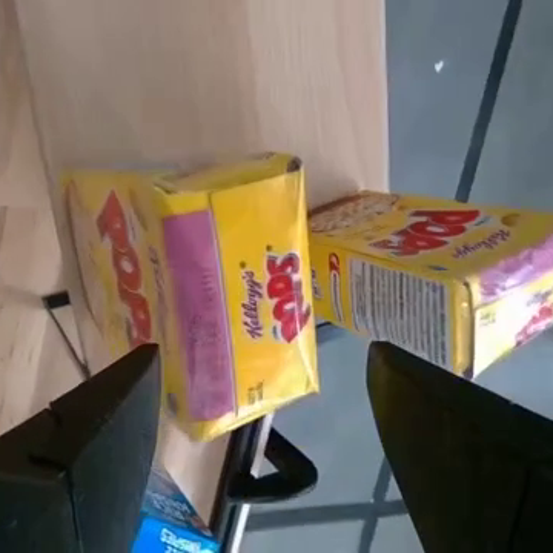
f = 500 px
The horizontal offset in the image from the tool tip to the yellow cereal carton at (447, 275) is 69 mm right.
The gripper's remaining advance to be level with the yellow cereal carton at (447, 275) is 69 mm.
